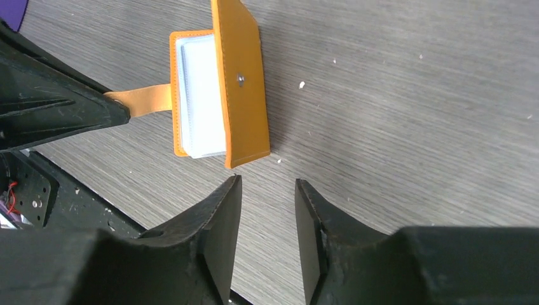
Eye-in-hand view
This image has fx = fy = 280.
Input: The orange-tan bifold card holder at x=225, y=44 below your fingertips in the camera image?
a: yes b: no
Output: b
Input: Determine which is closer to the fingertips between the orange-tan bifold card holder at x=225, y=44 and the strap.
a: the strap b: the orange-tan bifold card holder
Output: b
